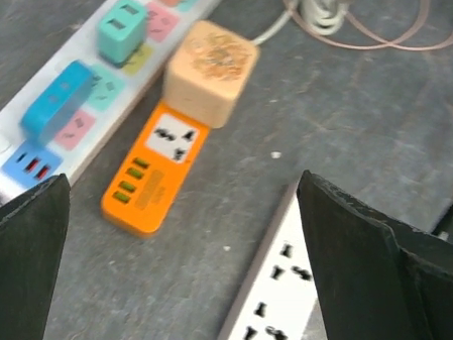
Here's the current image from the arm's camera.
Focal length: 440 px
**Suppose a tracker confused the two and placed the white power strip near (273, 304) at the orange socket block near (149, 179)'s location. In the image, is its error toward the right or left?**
left

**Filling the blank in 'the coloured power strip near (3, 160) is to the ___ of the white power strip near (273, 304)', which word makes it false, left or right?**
right

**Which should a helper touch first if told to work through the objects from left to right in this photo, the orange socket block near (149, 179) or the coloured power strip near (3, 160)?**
the coloured power strip

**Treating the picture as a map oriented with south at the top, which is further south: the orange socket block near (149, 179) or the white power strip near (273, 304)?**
the orange socket block

